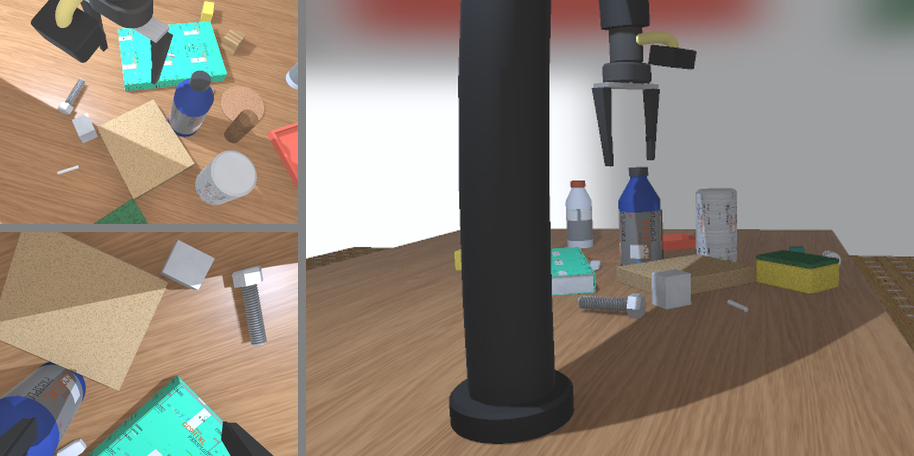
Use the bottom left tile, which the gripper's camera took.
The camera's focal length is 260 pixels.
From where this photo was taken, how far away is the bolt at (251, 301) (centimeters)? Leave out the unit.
26.7

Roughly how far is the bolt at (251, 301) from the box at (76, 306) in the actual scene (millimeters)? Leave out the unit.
177

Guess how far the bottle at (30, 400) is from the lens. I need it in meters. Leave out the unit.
0.200

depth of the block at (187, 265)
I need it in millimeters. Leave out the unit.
238

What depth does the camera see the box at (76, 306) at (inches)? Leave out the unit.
10.3

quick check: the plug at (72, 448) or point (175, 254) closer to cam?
point (175, 254)

